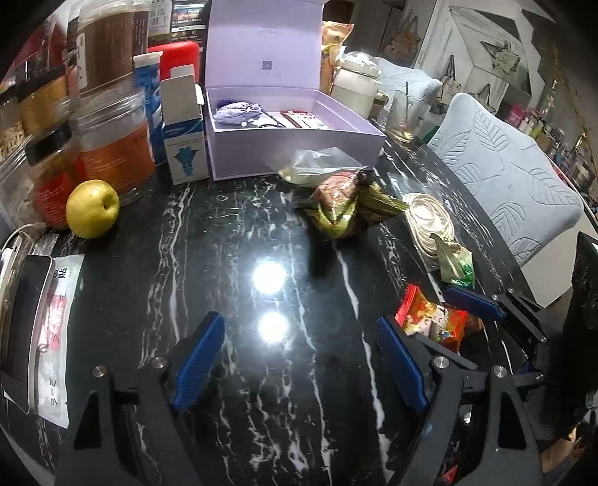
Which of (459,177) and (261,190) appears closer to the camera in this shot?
(261,190)

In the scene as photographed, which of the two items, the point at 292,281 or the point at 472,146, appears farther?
the point at 472,146

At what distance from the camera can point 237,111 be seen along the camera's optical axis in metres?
0.29

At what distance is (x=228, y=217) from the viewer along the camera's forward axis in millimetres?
202

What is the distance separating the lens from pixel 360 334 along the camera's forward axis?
156 mm

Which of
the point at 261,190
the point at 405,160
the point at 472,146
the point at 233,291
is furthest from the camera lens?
the point at 472,146

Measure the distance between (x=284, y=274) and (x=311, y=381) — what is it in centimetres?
8.3

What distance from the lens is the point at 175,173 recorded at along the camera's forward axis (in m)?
0.21

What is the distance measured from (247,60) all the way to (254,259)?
37.2cm

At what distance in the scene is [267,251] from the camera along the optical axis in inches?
7.37

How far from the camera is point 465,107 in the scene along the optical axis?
38.4cm

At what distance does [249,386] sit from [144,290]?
10.4 centimetres

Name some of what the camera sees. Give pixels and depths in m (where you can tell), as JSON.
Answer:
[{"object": "phone", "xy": [22, 328]}, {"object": "small white-blue carton", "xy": [185, 141], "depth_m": 0.185}, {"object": "yellow fruit", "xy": [92, 207]}]

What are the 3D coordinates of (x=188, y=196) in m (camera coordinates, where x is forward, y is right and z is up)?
(0.210, -0.111, 0.057)

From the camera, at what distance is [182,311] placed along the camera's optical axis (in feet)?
0.47

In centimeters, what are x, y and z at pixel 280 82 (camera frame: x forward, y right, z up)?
(34.3, -3.3, 31.9)

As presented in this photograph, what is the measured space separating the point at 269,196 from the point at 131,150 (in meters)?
0.15

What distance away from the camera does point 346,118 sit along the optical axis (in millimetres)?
331
